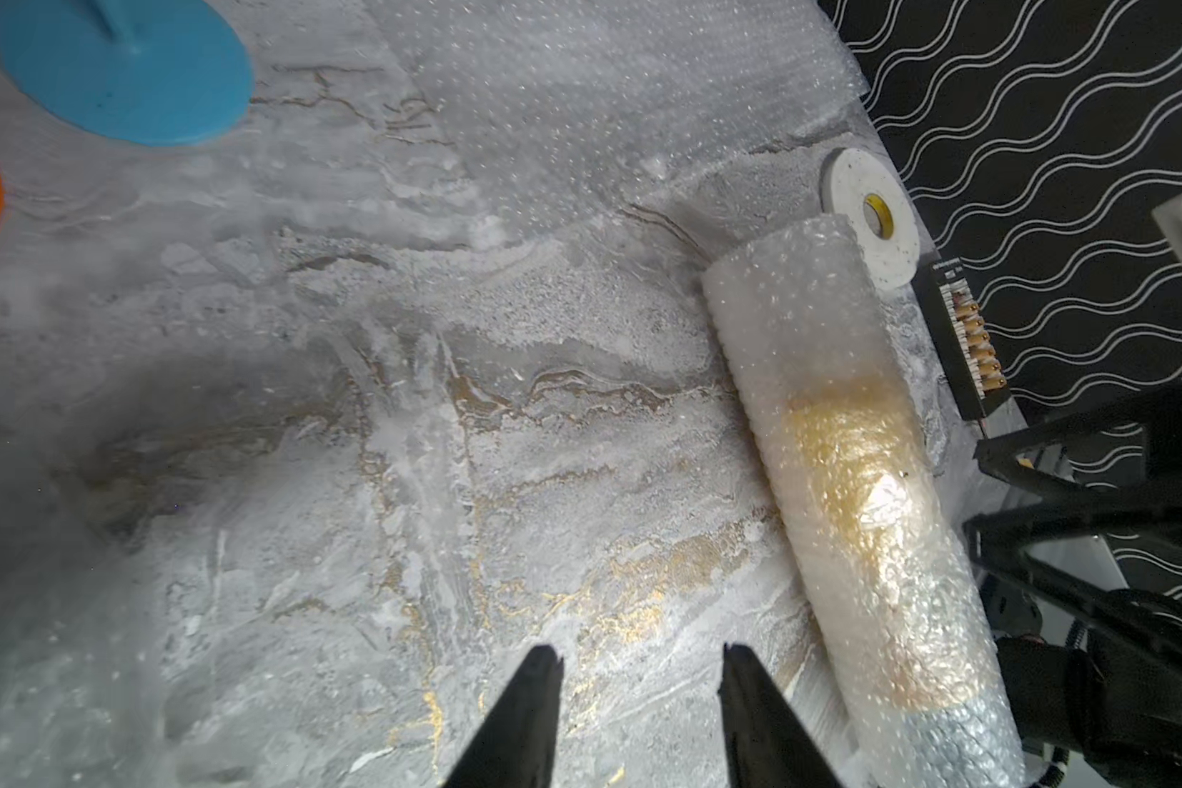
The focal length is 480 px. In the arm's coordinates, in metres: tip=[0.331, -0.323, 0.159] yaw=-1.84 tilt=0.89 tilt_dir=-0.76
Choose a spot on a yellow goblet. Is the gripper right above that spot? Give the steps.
Yellow goblet: at (860, 476)
Where the gripper would land: (482, 614)
Offset right in the picture ≈ 0.172 m
Offset up in the picture ≈ 0.062 m
Picture right, in the arm's axes = (cos(yaw), sin(yaw)) = (cos(-1.84), sin(-1.84)) = (-0.266, -0.964)
Picture up, in the arm's axes = (-sin(yaw), cos(yaw)) = (0.964, -0.266)
Move = offset right × picture right + offset up × picture up = 0.172 × (-0.266, -0.964) + 0.062 × (0.964, -0.266) = (0.014, -0.182) m
Target = tip + move = (0.331, -0.323) + (0.014, -0.182) = (0.345, -0.505) m
Distance to move = √(0.014² + (-0.182)²) = 0.183 m
Lined up (within 0.02 m)? 0.183 ≥ 0.02, so no
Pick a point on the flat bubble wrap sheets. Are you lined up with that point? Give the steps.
Flat bubble wrap sheets: at (600, 97)
Where the gripper would land: (482, 614)
Offset right in the picture ≈ 0.044 m
Offset up in the picture ≈ 0.288 m
Picture right, in the arm's axes = (cos(yaw), sin(yaw)) = (cos(-1.84), sin(-1.84)) = (-0.266, -0.964)
Picture up, in the arm's axes = (-sin(yaw), cos(yaw)) = (0.964, -0.266)
Move = offset right × picture right + offset up × picture up = 0.044 × (-0.266, -0.964) + 0.288 × (0.964, -0.266) = (0.266, -0.119) m
Target = tip + move = (0.331, -0.323) + (0.266, -0.119) = (0.597, -0.442) m
Distance to move = √(0.266² + (-0.119)²) = 0.291 m
Lined up (within 0.02 m)? 0.291 ≥ 0.02, so no
